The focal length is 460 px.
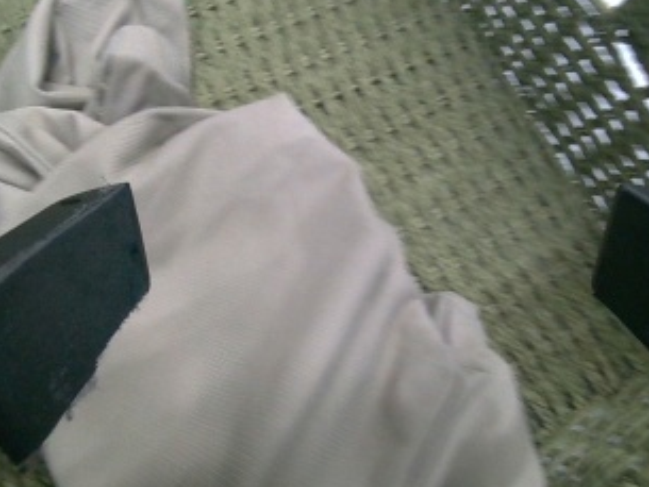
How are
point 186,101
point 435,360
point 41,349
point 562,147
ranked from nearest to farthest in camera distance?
point 41,349 < point 435,360 < point 186,101 < point 562,147

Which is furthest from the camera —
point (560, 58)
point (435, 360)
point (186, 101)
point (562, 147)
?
point (562, 147)

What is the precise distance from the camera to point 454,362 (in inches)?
5.55

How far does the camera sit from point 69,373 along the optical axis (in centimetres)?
6.9

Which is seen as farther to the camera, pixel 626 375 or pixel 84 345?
pixel 626 375

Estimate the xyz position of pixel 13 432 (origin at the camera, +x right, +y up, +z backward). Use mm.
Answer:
(-40, -24, -60)

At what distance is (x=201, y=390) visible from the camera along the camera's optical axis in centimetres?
13.5

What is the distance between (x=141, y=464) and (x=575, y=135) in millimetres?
229

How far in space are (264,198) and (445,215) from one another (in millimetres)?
105

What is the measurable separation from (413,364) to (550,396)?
4.33 inches

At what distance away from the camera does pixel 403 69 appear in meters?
0.240

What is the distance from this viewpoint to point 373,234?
5.92 inches

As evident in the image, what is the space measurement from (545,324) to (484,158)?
87 millimetres

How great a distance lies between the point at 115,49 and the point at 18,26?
107mm

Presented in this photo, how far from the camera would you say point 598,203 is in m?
0.226

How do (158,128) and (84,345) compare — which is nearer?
(84,345)

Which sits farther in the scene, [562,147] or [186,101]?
[562,147]

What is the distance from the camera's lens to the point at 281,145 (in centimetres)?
16.2

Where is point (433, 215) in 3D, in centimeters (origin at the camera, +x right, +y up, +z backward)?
(5.3, 1.3, -22.4)

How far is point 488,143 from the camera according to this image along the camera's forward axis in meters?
0.236

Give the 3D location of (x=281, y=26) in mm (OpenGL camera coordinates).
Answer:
(-22, 112, -238)

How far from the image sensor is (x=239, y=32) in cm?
23.4
